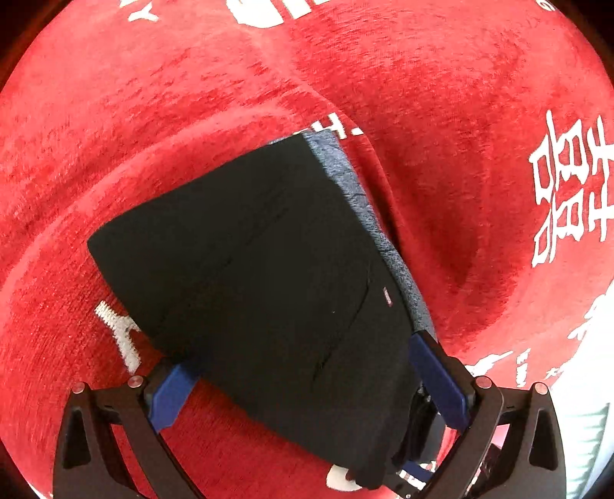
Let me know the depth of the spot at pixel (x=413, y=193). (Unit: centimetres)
about 24.1 centimetres

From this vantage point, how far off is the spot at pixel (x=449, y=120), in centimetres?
about 17.9 centimetres

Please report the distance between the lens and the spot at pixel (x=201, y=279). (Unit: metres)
about 0.105 metres

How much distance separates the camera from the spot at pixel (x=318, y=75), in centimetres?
about 20.2 centimetres

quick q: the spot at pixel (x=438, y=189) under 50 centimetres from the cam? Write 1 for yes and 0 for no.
1

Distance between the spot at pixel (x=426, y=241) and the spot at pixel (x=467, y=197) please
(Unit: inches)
about 3.0 inches

